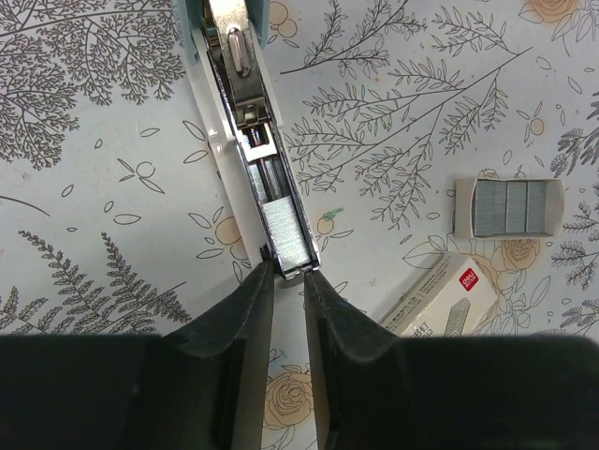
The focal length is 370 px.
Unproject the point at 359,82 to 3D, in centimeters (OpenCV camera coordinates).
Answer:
(3.1, -6.6, 16.8)

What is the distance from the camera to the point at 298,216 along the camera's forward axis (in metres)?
0.14

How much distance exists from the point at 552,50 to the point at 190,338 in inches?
9.21

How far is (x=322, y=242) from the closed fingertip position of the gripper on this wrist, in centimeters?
2.7

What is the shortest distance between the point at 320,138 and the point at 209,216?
0.06 m

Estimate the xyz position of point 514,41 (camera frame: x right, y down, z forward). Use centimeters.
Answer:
(11.6, -9.7, 18.9)

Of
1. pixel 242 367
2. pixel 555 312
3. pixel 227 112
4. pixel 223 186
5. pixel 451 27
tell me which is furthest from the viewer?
pixel 555 312

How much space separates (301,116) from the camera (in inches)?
6.35

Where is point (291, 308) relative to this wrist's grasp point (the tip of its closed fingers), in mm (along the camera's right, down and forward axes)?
(1, 18, 17)

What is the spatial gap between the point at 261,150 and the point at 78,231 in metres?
0.08

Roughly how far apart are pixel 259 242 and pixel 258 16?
85 mm

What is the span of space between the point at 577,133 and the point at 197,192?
0.21m

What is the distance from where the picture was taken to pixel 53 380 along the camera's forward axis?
3.1cm

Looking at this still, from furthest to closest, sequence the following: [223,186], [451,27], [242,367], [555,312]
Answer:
[555,312]
[451,27]
[223,186]
[242,367]

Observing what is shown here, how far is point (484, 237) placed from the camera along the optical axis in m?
0.17

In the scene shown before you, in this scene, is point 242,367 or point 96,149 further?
point 96,149

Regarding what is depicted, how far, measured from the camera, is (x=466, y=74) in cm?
18.2

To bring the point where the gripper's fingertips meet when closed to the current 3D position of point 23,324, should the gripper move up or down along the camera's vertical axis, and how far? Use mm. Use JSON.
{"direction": "down", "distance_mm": 19}

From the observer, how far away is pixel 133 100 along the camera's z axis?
0.14 metres

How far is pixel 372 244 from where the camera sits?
0.573ft

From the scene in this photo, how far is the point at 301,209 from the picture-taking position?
13.7cm

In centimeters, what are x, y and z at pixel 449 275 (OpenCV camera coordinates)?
(7.3, 2.1, 16.8)

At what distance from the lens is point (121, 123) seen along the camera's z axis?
0.14 m

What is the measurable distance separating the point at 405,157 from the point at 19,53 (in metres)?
0.16

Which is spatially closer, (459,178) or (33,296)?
(33,296)

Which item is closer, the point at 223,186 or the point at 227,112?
the point at 227,112

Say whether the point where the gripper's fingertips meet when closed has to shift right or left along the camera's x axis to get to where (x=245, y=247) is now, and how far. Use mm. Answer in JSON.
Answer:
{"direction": "left", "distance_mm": 18}
